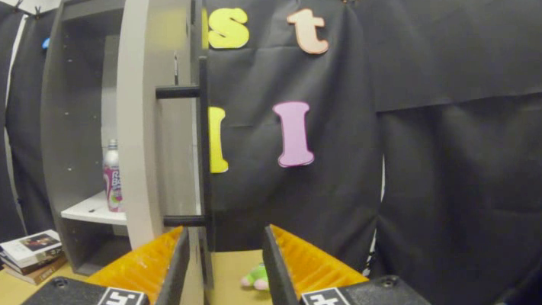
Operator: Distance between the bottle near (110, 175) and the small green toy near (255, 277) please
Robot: Straight line: 541 millimeters.
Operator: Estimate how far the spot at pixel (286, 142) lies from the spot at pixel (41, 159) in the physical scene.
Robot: Best guess: 1137 millimeters.
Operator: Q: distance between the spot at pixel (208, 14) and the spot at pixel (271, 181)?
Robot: I'd say 928 millimeters.
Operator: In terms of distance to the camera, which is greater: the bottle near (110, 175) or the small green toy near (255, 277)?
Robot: The small green toy is the farther one.
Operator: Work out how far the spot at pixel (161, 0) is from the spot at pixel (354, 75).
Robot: Roughly 1091 millimeters.
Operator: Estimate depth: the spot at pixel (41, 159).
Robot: It's 745 millimeters away.
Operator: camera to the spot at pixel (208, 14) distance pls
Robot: I'd estimate 962 millimeters.
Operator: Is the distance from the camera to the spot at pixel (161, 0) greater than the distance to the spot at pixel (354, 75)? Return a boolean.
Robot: false
